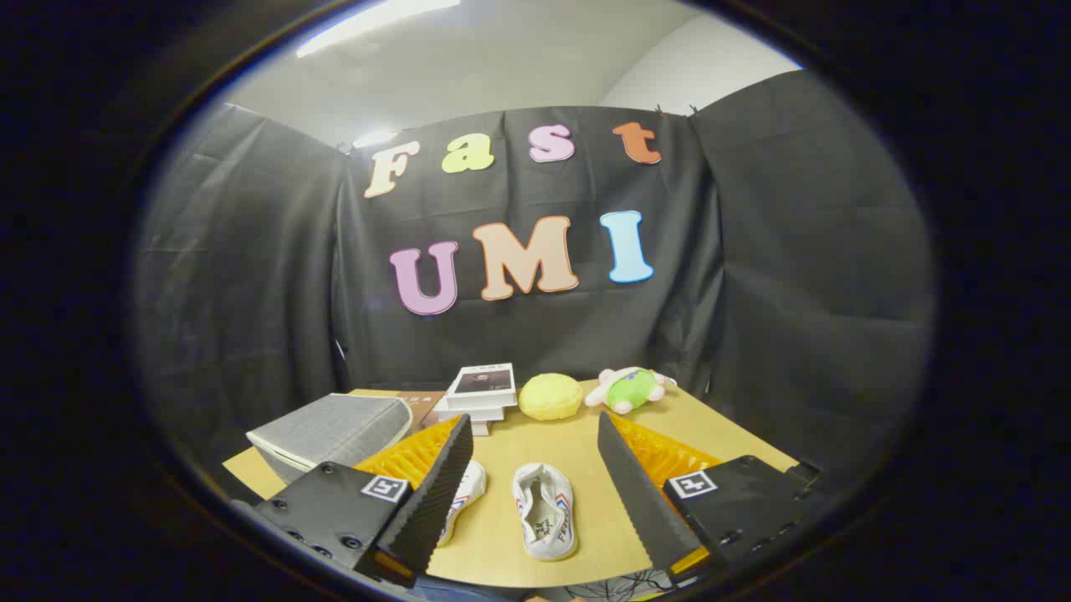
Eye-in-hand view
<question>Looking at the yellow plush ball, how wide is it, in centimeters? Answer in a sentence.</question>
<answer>The real width of the yellow plush ball is roughly 16.1cm.</answer>
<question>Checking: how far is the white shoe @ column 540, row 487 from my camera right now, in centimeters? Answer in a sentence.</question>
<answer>The white shoe @ column 540, row 487 is at a depth of 34.6cm.</answer>
